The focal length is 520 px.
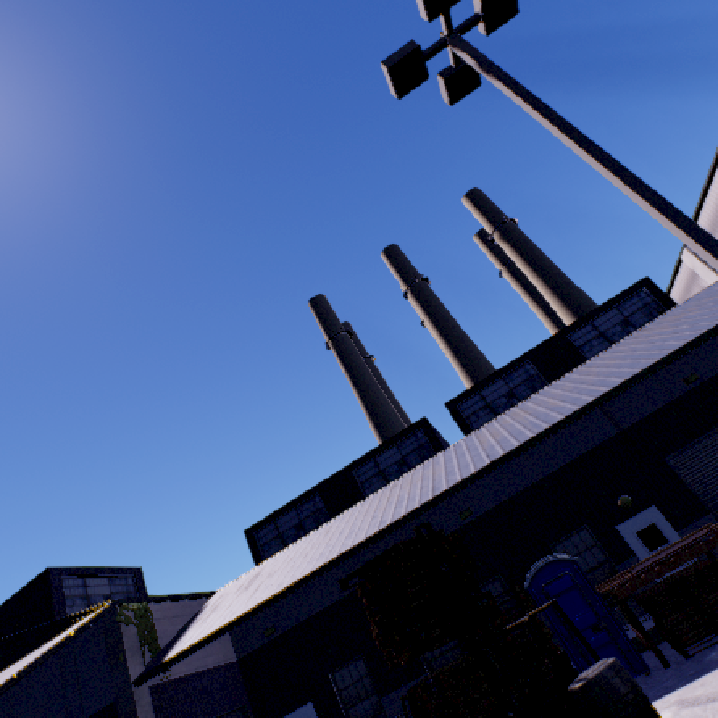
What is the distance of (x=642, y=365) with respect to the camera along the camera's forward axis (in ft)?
48.7

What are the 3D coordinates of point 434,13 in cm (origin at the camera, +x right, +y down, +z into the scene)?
(117, -543, 779)

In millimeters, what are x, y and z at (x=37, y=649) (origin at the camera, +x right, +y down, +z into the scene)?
(-10712, 9577, 17310)

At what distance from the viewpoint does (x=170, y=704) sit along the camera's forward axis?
17393mm

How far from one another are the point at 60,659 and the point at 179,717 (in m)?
4.45

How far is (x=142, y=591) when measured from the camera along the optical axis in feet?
76.3

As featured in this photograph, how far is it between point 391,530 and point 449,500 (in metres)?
6.30

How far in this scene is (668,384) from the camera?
19.6 metres

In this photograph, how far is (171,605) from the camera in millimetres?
19900

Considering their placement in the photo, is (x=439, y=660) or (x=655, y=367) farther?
(x=439, y=660)

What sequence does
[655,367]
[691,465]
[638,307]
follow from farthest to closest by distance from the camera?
[638,307]
[691,465]
[655,367]

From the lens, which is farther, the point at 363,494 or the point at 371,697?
the point at 363,494

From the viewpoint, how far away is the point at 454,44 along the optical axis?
8.19 m

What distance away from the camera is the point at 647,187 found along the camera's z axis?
6.31m

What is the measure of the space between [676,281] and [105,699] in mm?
27619

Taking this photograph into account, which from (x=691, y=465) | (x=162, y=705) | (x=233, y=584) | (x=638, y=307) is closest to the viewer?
(x=162, y=705)

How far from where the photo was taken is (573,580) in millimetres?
13776

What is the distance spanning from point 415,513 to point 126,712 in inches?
419

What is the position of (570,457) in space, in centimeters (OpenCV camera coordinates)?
(776, 357, 1994)

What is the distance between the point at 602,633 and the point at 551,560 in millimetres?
1816

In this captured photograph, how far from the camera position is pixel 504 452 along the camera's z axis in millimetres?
15067

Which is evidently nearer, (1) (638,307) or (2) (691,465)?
(2) (691,465)

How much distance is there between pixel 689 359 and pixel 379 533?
13.3 meters
